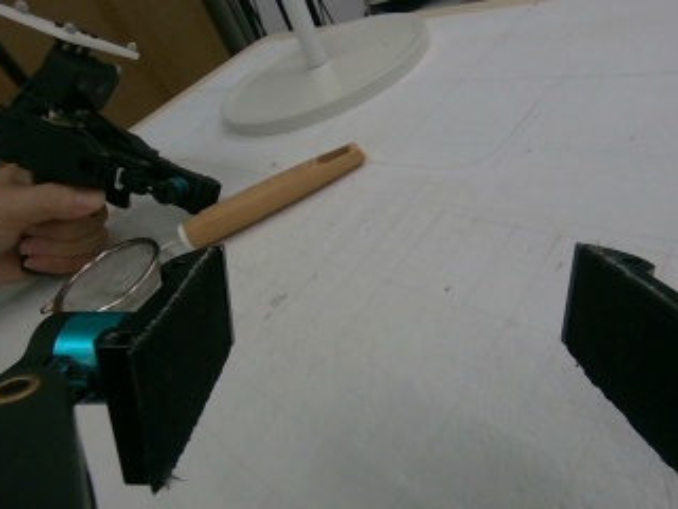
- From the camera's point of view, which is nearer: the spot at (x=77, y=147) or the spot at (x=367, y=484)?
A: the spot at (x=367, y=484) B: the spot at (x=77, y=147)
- A
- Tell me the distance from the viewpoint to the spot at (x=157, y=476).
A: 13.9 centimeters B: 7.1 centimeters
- B
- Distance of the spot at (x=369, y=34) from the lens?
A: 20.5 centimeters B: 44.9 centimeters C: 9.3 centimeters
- B
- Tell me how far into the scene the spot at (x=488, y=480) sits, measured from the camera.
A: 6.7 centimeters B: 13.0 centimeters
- B
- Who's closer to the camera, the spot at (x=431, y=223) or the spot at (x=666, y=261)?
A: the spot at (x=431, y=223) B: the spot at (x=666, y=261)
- B
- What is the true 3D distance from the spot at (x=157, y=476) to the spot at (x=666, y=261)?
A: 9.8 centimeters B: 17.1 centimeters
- B
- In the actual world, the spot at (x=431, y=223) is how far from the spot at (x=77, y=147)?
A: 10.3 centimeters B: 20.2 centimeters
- B
